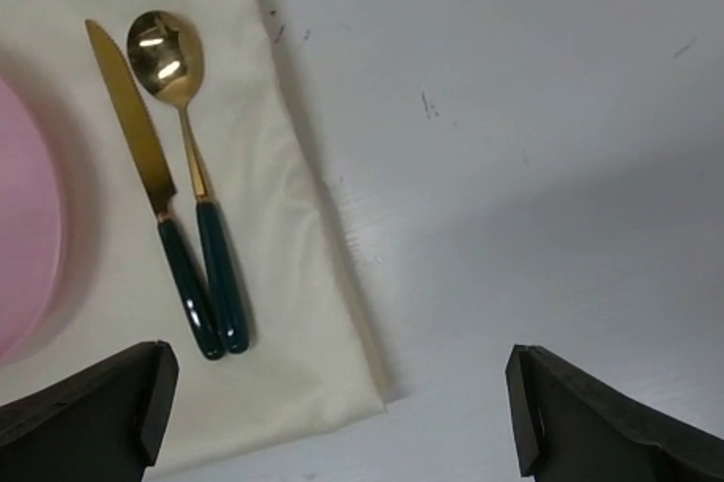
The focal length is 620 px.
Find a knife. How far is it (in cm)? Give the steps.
Location: (133, 115)
Endpoints: (102, 27), (218, 358)
Size in the image = sqrt((218 - 102)^2 + (358 - 27)^2) = 351 px
Real size: about 19.2 cm
Depth = focal length * real size / size in the image = 620 * 19.2 / 351 = 33.9 cm
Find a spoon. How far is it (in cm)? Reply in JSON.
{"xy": [164, 44], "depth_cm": 31.7}
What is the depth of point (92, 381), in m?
0.116
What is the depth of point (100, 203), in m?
0.349
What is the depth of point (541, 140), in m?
0.305
